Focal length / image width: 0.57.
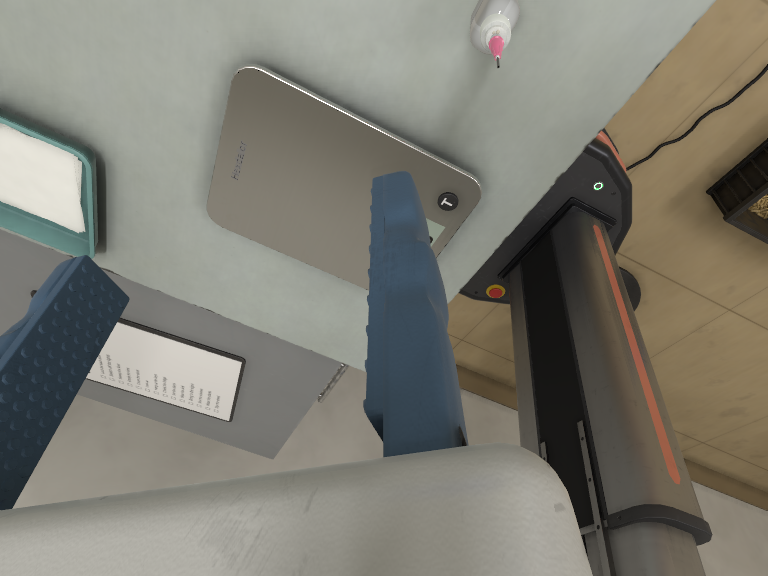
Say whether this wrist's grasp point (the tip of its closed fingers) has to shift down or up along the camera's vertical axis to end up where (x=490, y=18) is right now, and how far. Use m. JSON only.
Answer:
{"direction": "up", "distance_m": 0.127}

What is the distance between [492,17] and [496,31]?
1.2 cm

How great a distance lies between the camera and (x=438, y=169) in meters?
0.368

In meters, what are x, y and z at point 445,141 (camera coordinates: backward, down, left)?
(-0.370, -0.120, -0.051)

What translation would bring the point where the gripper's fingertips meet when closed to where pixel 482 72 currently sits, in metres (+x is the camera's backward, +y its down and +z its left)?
(-0.194, -0.134, -0.073)

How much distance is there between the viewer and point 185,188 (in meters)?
0.443

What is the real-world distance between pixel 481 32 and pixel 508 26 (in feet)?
0.048

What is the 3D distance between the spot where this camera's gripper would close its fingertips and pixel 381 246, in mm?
34

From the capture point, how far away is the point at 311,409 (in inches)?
56.24

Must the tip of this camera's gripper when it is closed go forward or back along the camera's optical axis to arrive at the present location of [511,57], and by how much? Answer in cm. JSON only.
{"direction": "forward", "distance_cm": 18.4}

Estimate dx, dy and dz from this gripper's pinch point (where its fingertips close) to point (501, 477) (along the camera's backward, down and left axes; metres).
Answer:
(0.085, 0.045, -0.014)

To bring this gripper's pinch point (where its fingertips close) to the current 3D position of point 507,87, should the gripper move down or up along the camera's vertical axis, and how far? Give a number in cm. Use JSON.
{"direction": "up", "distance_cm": 12.5}

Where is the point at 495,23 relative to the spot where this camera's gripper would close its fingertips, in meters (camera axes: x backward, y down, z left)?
(-0.113, -0.122, -0.062)

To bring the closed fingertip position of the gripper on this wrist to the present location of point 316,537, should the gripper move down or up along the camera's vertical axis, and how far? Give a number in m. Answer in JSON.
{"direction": "down", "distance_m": 0.052}

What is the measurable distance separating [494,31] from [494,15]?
14mm

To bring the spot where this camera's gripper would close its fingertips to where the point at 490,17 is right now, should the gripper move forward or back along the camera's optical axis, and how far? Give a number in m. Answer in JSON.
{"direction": "forward", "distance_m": 0.119}

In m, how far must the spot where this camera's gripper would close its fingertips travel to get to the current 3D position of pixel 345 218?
0.287

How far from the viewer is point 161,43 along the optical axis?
13.70 inches

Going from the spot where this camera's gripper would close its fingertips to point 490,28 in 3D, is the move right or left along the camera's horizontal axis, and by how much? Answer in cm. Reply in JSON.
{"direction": "right", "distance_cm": 6.0}

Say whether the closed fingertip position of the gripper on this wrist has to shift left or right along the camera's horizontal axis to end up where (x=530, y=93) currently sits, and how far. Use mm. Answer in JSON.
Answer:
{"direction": "right", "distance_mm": 110}
